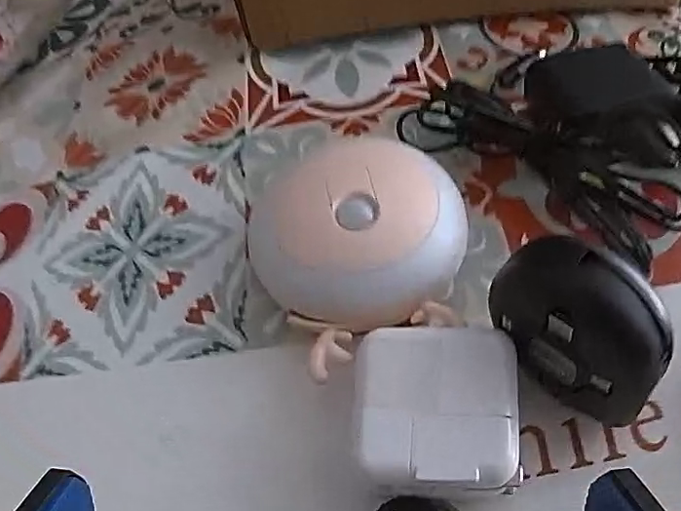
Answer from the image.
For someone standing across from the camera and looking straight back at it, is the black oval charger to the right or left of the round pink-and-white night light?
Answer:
Left
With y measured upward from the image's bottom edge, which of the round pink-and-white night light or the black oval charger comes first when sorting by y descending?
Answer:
The round pink-and-white night light
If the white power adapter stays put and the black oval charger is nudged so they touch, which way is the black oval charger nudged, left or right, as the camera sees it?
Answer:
Left
